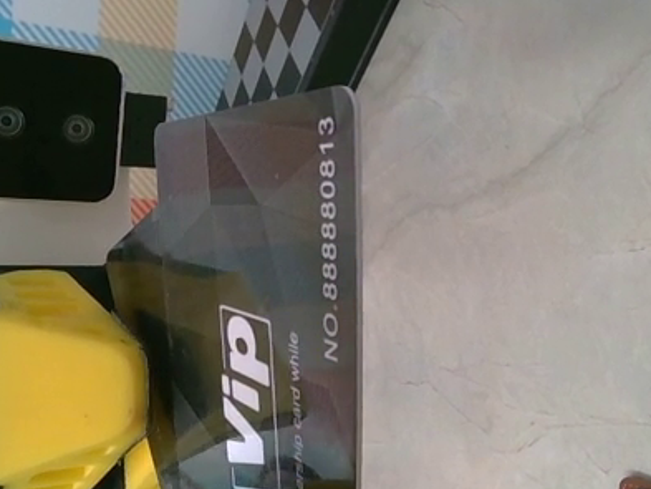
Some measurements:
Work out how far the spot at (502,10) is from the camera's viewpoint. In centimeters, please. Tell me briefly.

Depth: 39.7 cm.

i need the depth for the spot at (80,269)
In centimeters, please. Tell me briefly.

Looks like 17.1 cm.

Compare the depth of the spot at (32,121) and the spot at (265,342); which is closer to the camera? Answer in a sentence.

The spot at (265,342) sits closer.

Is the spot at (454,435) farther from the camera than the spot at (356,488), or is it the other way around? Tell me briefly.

The spot at (454,435), by depth.

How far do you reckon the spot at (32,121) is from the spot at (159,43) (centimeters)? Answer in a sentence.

The distance is about 63.1 cm.

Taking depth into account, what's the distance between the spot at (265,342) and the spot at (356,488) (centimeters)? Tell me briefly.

Straight line: 2.3 cm.

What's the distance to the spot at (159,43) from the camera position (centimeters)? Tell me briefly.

Close to 76.3 cm.

